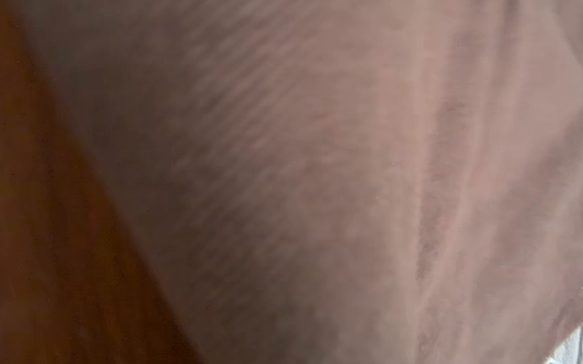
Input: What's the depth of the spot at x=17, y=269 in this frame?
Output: approximately 0.073 m
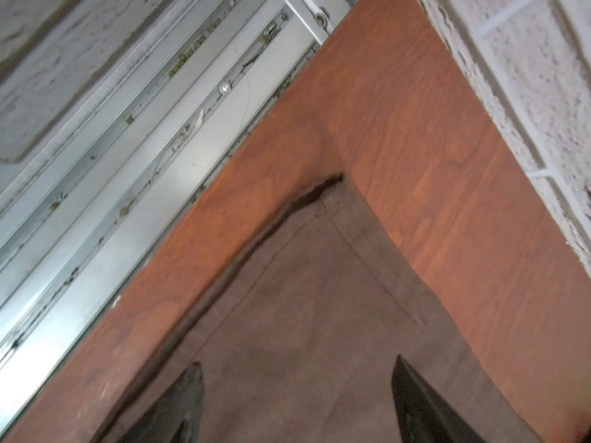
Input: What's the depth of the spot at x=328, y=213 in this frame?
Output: approximately 0.174 m
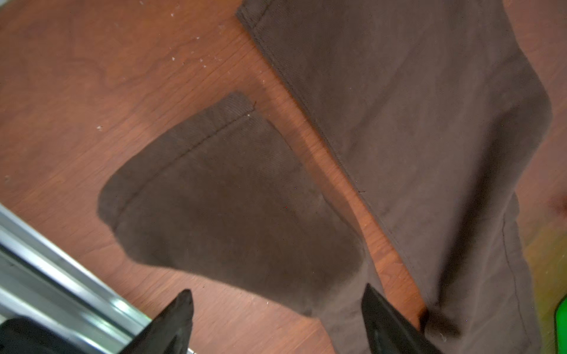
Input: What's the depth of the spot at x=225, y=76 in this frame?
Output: approximately 0.151 m
